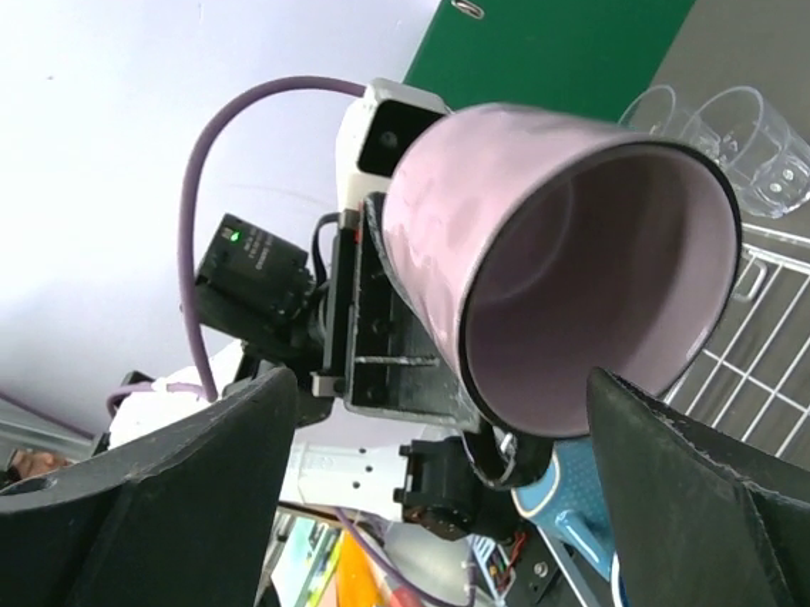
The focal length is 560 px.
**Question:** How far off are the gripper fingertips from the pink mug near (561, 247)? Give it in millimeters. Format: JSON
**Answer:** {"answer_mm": 77}

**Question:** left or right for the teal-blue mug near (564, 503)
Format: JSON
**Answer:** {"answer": "right"}

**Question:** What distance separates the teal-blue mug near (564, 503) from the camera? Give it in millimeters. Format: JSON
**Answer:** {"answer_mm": 365}

